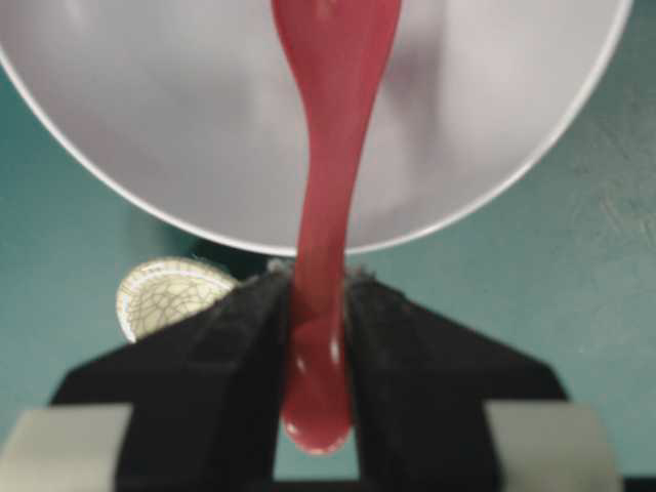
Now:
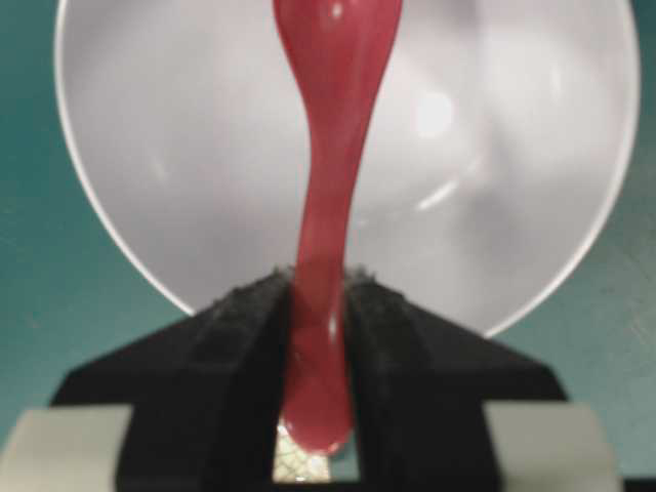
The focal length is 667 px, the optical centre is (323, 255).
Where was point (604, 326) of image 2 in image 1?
[574, 209]
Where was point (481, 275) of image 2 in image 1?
[450, 151]
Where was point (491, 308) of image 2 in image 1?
[461, 188]
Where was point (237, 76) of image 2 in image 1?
out of view
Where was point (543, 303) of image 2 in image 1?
[512, 185]
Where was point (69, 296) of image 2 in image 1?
out of view
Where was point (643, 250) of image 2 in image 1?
[622, 126]
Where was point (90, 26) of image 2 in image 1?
out of view
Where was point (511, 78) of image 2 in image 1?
out of view
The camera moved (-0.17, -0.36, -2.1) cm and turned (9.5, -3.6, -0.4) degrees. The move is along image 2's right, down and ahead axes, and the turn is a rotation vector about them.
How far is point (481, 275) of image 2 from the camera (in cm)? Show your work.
Match in image 1: (450, 151)
Lens distortion: small
Without the rotation = (450, 151) rotated by (-9.5, 3.6, 0.4) degrees = (493, 263)
Shift in x = 493 − 481 = 12 px
Pixels from centre = 493 − 323 = 170 px
Depth = (focal length × move right − pixels from centre × move ahead) / shift = (667 × (-0.17) − 170 × (-2.1)) / 12 = (-113.39 − (-357)) / 12 = 243.61 / 12 = 20.3 cm
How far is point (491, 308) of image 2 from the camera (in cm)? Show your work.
Match in image 1: (461, 188)
Lens distortion: small
Without the rotation = (461, 188) rotated by (-9.5, 3.6, 0.4) degrees = (505, 300)
Shift in x = 505 − 491 = 14 px
Pixels from centre = 505 − 323 = 182 px
Depth = (focal length × move right − pixels from centre × move ahead) / shift = (667 × (-0.17) − 182 × (-2.1)) / 14 = (-113.39 − (-382.2)) / 14 = 268.81 / 14 = 19.2 cm
